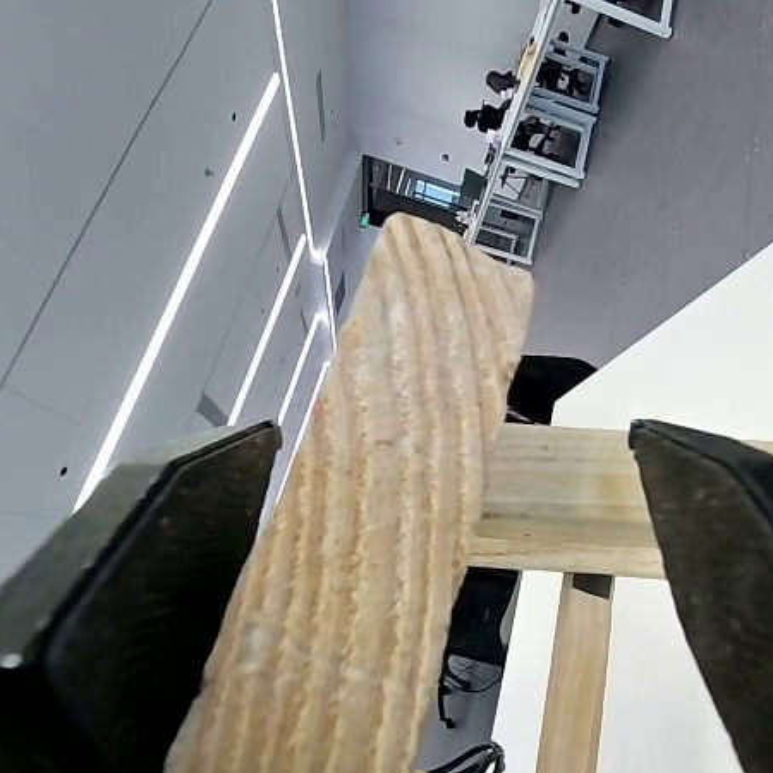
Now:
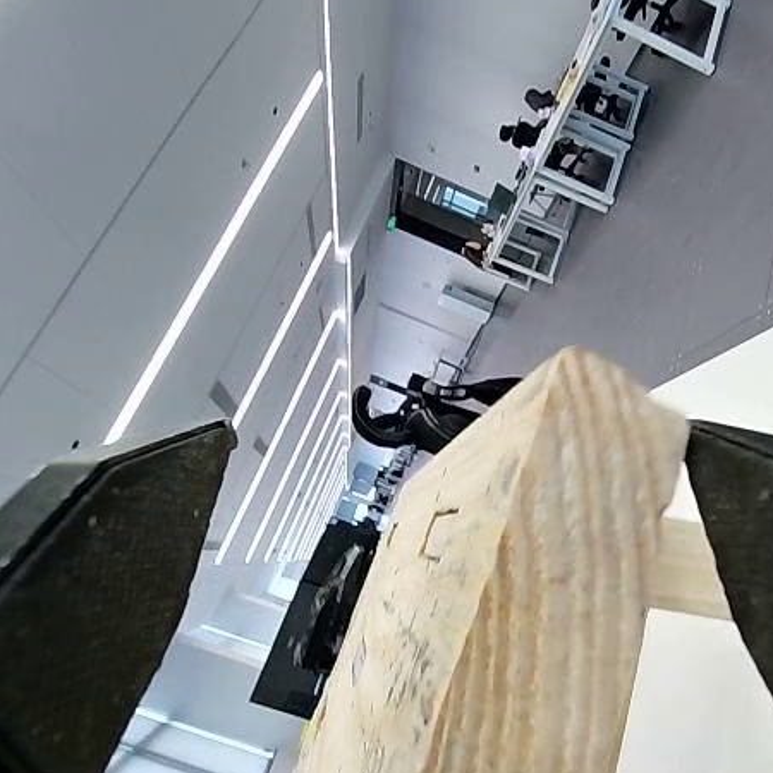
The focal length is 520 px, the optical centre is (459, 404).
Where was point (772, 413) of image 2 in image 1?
[749, 348]
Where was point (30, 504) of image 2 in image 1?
on the gripper
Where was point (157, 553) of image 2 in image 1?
on the gripper
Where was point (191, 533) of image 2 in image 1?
on the gripper
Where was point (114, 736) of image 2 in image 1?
on the gripper
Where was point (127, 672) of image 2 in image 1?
on the gripper
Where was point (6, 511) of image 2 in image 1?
on the gripper
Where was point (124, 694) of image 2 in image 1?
on the gripper
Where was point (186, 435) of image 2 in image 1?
on the gripper
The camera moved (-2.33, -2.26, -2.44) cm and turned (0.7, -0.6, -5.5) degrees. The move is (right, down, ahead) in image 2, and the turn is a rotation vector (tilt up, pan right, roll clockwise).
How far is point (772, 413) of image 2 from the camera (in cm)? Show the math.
In image 1: (749, 348)
Lens distortion: small
With the camera's turn undone = (749, 348) rotated by (-0.7, 0.6, 5.5) degrees = (760, 383)
Disparity in y = 383 − 413 = -30 px
Pixels from centre = 383 − 404 = -21 px
Depth = (focal length × move down − pixels from centre × move ahead) / disparity = (520 × (-2.26) − (-21) × (-2.44)) / (-30) = (-1175.2 − 51.24) / (-30) = -1226.44 / (-30) = 40.9 cm
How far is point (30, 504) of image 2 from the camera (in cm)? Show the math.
In image 1: it moves with the camera, so can't triangulate
Estimated depth ≈ 6.0 cm
